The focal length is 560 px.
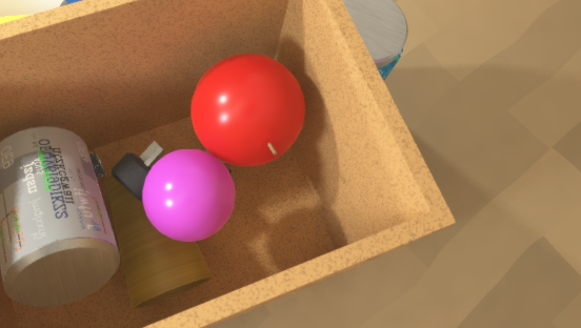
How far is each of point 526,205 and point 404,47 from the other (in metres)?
0.198

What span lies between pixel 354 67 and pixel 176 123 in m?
0.246

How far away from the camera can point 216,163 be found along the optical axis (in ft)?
1.284

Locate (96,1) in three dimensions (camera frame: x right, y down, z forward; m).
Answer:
(-0.116, -0.097, 0.322)

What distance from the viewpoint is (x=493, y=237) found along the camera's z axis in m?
0.552

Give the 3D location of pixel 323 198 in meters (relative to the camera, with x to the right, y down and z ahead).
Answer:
(0.029, 0.030, 0.500)

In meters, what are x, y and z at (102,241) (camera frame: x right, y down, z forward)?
(-0.120, 0.050, 0.354)

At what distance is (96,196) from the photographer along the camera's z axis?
1.252 ft

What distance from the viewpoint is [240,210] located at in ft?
1.705

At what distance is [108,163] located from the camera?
0.514 m

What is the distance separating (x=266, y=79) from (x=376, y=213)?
0.391ft

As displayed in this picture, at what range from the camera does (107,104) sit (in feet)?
1.447

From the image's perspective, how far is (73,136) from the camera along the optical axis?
1.332 feet

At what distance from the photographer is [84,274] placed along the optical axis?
366mm

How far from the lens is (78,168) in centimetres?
38.4
